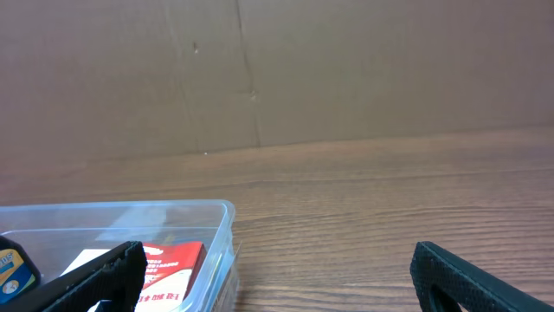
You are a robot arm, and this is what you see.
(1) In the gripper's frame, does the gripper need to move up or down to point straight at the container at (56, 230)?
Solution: Down.
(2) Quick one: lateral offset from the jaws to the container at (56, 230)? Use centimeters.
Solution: 27 cm left.
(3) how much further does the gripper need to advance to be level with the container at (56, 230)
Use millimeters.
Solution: Approximately 195 mm.
